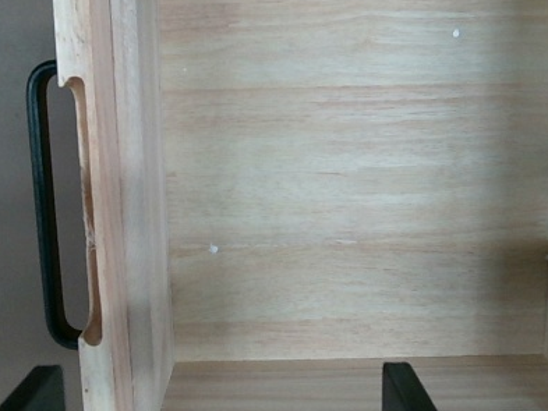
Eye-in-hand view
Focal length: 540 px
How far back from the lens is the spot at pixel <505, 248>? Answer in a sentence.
The spot at pixel <505, 248> appears at a camera distance of 37.3 centimeters.
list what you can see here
a wooden drawer, a black handle, a couple of small white specks, a grey surface and two dark gripper fingertips.
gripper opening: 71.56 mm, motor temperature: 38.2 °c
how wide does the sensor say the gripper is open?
the gripper opening reads 71.56 mm.
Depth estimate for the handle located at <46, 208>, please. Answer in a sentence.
The handle located at <46, 208> is at a depth of 30.4 centimeters.
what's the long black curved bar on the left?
it's a handle fixed to the front of the wooden drawer.
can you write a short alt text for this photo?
a robot gripper hovers over an open, light wooden drawer with a black handle.
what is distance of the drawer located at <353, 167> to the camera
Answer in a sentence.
The range from the camera to the drawer located at <353, 167> is 35.7 centimeters.
